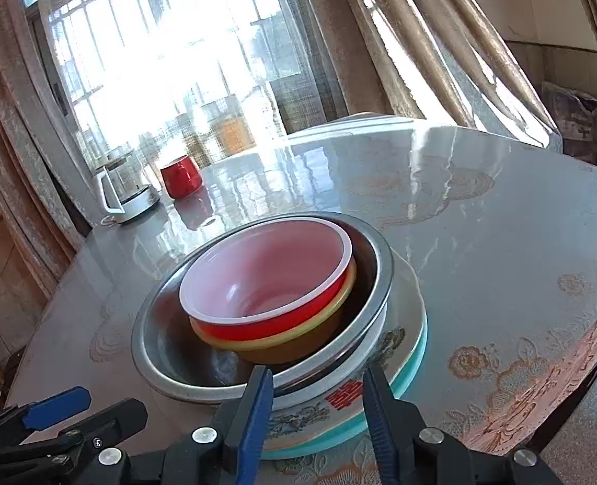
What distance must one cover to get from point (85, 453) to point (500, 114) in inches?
59.69

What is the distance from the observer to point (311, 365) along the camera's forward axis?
136 millimetres

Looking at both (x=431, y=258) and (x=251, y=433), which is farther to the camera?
(x=431, y=258)

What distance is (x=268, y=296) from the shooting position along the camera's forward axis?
240mm

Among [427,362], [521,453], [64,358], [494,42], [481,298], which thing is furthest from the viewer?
[494,42]

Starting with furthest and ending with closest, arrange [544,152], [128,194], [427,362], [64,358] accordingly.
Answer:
[128,194]
[544,152]
[64,358]
[427,362]

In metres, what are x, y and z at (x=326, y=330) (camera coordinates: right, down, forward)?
(0.015, 0.047, 0.167)

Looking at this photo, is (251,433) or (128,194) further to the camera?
(128,194)

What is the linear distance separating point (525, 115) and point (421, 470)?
1577 mm

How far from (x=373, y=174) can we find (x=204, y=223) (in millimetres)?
288

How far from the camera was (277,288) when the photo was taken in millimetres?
242

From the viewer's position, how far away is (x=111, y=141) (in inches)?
41.46

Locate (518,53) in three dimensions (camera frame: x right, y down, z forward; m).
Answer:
(1.363, -1.302, 1.445)

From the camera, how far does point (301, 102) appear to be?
120.5cm

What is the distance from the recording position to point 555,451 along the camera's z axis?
560mm

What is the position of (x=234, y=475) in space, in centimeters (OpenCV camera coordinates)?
(-1.7, 5.6, 6.2)

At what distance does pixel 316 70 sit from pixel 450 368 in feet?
4.081

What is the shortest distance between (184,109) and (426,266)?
45.57 inches

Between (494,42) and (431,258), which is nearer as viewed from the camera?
(431,258)

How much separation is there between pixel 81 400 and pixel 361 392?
194mm

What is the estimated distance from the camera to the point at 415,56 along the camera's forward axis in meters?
0.951

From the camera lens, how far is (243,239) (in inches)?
9.68

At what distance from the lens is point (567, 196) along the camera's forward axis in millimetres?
299
